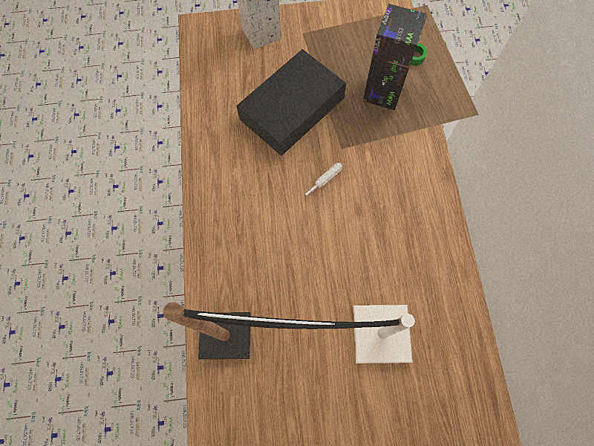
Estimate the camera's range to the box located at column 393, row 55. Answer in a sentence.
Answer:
I'd say 79.9 centimeters.
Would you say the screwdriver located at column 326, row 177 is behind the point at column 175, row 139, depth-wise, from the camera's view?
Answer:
No.
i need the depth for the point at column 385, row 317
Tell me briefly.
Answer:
78.9 centimeters, roughly.
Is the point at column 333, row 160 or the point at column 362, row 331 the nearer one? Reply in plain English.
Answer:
The point at column 362, row 331, by the look of it.
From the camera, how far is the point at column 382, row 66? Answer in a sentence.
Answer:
It's roughly 83.6 centimeters from the lens.
